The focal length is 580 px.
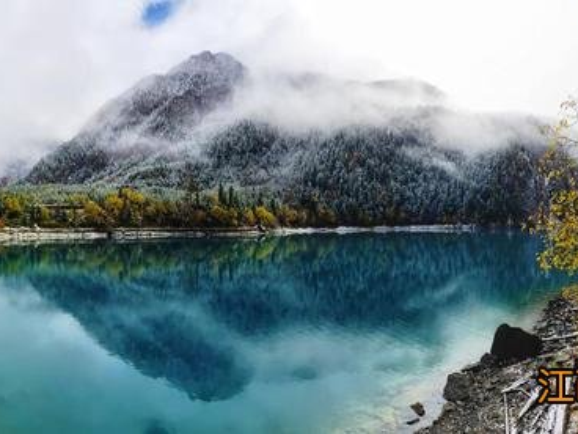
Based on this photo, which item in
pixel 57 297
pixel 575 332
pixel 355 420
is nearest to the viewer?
pixel 355 420

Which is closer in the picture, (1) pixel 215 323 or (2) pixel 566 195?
(2) pixel 566 195

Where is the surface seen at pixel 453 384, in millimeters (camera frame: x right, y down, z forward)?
(9685, 9962, 35238)

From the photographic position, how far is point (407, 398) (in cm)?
3489

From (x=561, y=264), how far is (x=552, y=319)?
142 feet

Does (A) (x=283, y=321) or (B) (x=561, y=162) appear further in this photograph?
(A) (x=283, y=321)

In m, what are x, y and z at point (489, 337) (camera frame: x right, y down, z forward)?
(17.70, 10.70, 52.97)

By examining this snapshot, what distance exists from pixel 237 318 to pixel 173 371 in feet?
74.5

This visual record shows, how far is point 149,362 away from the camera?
45.3 metres

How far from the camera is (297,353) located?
48.6 m

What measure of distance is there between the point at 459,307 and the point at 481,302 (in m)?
4.81

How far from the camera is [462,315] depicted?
66.0 metres

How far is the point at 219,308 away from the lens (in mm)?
71274

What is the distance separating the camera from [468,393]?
33.4 meters

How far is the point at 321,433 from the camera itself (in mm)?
29631

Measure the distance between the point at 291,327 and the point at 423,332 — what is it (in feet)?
42.6

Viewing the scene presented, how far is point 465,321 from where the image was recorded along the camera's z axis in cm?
6180

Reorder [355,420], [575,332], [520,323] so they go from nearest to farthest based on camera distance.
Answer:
[355,420] → [575,332] → [520,323]

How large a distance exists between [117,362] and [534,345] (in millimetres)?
30448

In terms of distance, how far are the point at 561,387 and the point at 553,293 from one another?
67439mm

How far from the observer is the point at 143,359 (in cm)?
4626

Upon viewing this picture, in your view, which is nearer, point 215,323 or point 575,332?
point 575,332

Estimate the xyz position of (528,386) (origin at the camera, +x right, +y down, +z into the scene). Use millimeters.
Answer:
(12203, 8664, 30676)
